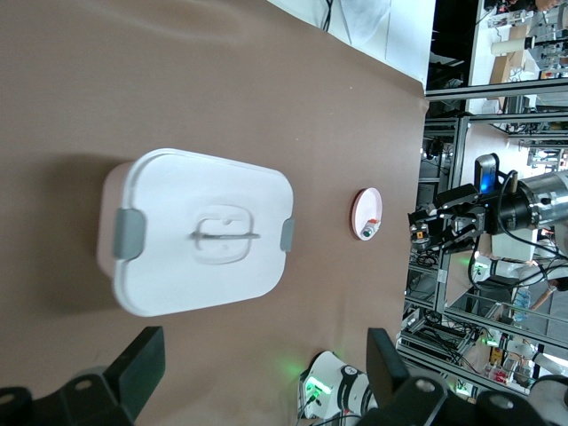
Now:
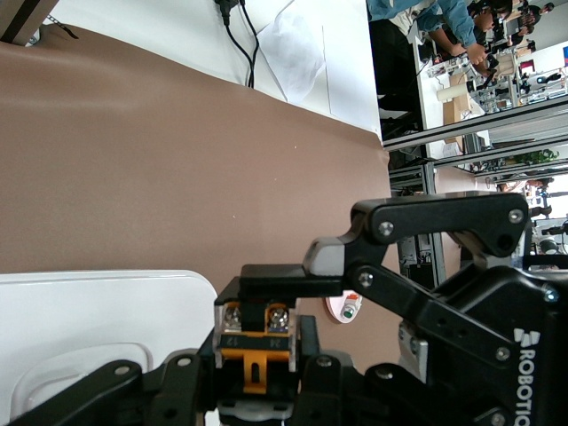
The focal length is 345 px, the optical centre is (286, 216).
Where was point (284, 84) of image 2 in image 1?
[351, 28]
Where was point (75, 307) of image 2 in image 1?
[221, 179]
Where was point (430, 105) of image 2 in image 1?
[482, 57]
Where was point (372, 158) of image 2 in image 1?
[413, 105]
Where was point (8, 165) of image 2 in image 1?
[167, 80]
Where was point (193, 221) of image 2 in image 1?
[270, 138]
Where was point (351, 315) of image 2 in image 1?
[368, 235]
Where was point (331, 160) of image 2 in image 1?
[377, 102]
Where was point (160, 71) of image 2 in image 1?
[262, 12]
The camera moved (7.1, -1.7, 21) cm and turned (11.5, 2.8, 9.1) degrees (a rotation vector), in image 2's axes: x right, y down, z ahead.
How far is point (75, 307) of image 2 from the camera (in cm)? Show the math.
In image 1: (221, 179)
Lens distortion: small
Without the rotation = (221, 179) rotated by (-11.5, -2.8, -9.1) degrees = (204, 260)
Shift in x = 204 - 75 = 129 px
Pixels from centre = 204 - 286 = -82 px
Depth = (focal length * move right - pixels from centre * move ahead) / shift = (345 * 7.1 - (-82) * 21) / 129 = (2449.5 - (-1722)) / 129 = 4171.5 / 129 = 32.3 cm
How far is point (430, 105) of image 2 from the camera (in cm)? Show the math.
In image 1: (482, 57)
Lens distortion: small
Without the rotation = (482, 57) rotated by (-11.5, -2.8, -9.1) degrees = (428, 113)
Shift in y = 113 - 105 = 8 px, too small to triangulate
Depth by eye: about 208.0 cm
